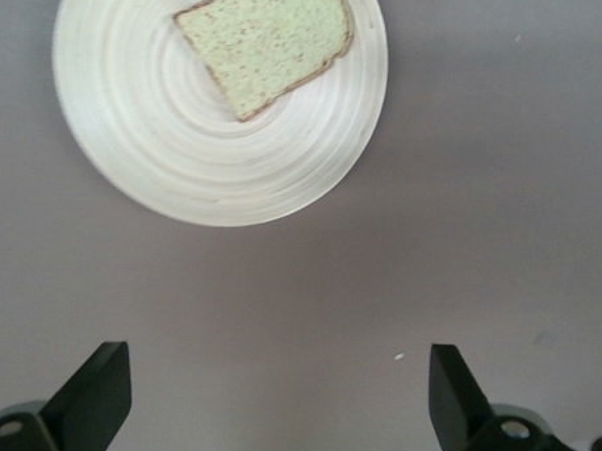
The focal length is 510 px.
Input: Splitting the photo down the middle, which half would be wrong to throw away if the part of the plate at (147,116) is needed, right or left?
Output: Left.
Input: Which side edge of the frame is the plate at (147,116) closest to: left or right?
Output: Left.
